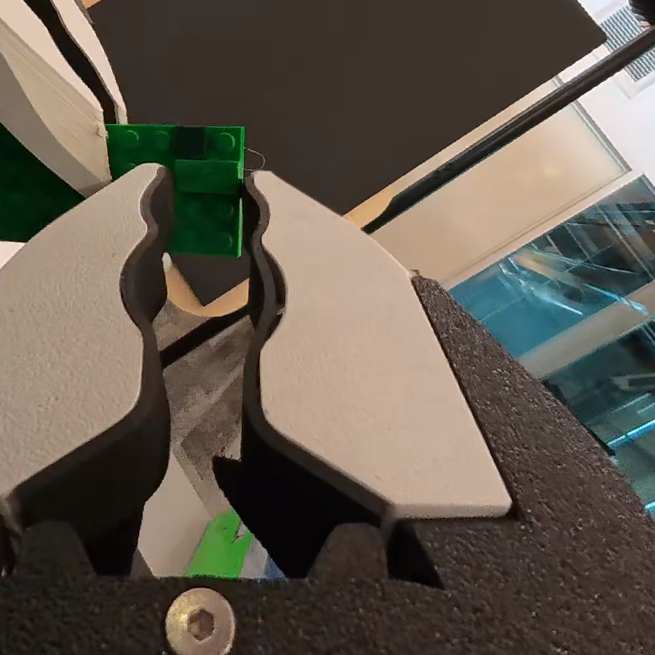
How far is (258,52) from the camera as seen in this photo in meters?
0.495

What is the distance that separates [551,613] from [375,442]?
0.022 metres

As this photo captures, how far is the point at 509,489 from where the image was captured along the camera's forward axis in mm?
74

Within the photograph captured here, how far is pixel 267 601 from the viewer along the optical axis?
0.056 meters

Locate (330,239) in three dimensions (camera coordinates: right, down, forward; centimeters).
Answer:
(0.0, -1.6, 10.4)

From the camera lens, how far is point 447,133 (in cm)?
53.4

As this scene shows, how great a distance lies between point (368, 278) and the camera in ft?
0.319

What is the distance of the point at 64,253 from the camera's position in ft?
0.298

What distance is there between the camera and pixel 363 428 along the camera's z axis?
76 millimetres

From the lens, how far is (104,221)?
99mm

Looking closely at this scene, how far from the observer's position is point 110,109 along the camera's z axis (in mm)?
135

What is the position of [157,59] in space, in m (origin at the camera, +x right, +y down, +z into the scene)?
(-0.152, -0.240, 0.477)

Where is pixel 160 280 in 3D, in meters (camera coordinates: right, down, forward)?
(-0.031, -0.009, 0.104)
